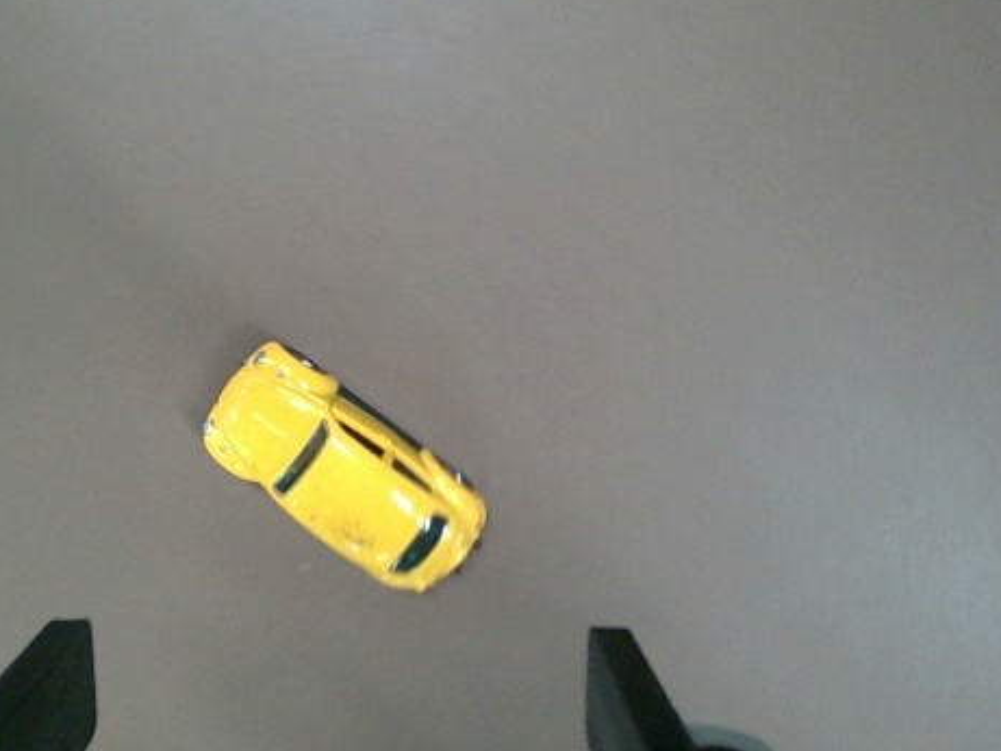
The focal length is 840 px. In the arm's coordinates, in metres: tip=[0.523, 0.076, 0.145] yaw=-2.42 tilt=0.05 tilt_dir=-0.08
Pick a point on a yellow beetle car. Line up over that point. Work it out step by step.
Yellow beetle car: at (289, 430)
Spot straight below the gripper: (378, 488)
Offset right in the image ≈ -0.030 m
Offset up in the image ≈ 0.019 m
Image right, in the arm's axes = (cos(yaw), sin(yaw)) = (cos(-2.42), sin(-2.42)) = (-0.751, -0.661)
Image up, in the arm's axes = (-sin(yaw), cos(yaw)) = (0.661, -0.751)
Move = offset right × image right + offset up × image up = -0.030 × (-0.751, -0.661) + 0.019 × (0.661, -0.751) = (0.035, 0.006) m
Goal = tip + move = (0.523, 0.076) + (0.035, 0.006) = (0.558, 0.082) m
Distance to move = √(0.035² + 0.006²) = 0.036 m
Already lined up (within 0.02 m)? 0.036 ≥ 0.02, so no
